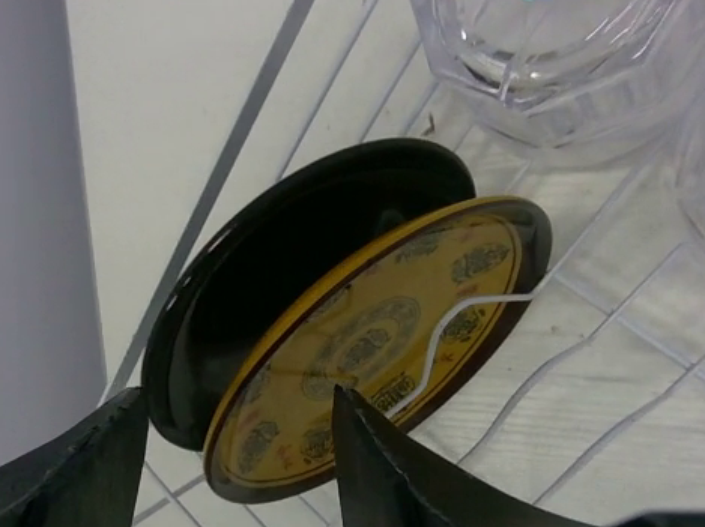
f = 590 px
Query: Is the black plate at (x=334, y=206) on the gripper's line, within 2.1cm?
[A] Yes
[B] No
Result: B
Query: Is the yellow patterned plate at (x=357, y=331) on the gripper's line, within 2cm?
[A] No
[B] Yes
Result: A
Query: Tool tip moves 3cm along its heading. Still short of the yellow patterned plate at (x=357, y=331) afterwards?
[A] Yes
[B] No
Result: A
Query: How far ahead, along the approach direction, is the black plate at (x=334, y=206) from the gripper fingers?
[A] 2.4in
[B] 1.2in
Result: A
